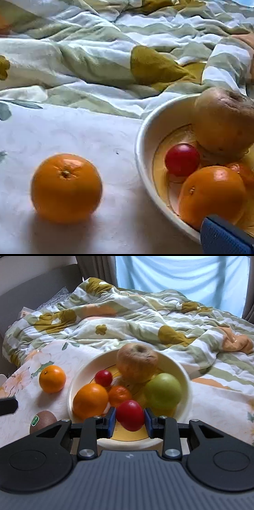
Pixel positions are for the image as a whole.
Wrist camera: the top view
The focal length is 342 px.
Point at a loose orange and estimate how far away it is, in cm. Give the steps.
Location: (66, 187)
Edge pixels: (30, 189), (102, 189)
Apparent span = 102 - 30 = 72 px
True span ~ 5.7 cm
Distance from the camera = focal length * true span / apparent span = 342 * 5.7 / 72 = 27.1 cm
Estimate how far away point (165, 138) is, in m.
0.345
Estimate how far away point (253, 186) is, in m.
0.278
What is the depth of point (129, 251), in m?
0.264
